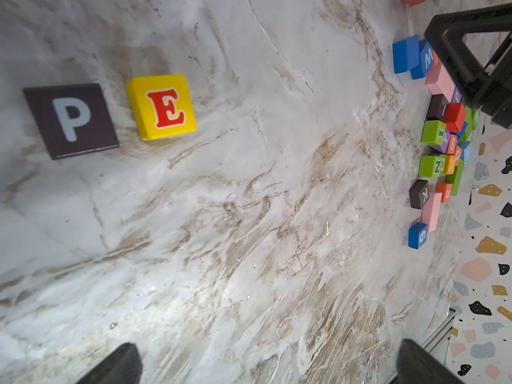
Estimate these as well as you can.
Q: Which way should I jog the tool to line it up with the block seen at (x=160, y=98), left or right?
A: Left
Q: How far must I push the gripper forward so the fingertips line up with the block seen at (x=160, y=98) in m? No need to be exact.
A: 0.08 m
Q: How much do I need to move up or down, in my own frame, to center the gripper on the block seen at (x=160, y=98) in m? No need to be exact.
A: Up: 0.08 m
